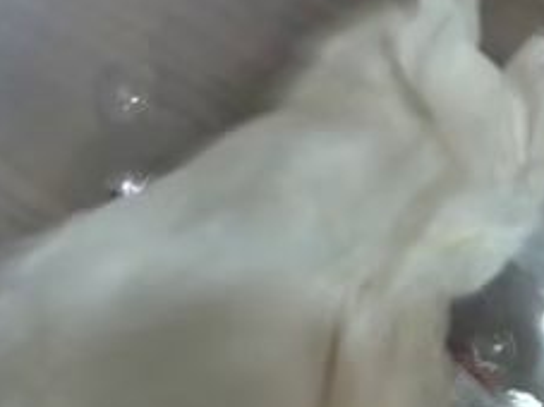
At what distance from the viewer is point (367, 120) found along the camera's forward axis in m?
0.16

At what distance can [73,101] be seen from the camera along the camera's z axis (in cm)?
22.9

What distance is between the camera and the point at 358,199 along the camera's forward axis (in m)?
0.15

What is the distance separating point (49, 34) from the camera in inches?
9.09

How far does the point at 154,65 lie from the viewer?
223 millimetres

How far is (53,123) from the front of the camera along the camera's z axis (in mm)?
231

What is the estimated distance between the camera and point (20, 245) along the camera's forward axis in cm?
23.4

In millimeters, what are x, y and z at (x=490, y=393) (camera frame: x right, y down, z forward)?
(58, 50, 197)

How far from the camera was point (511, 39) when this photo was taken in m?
0.20

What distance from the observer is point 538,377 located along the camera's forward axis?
196 mm
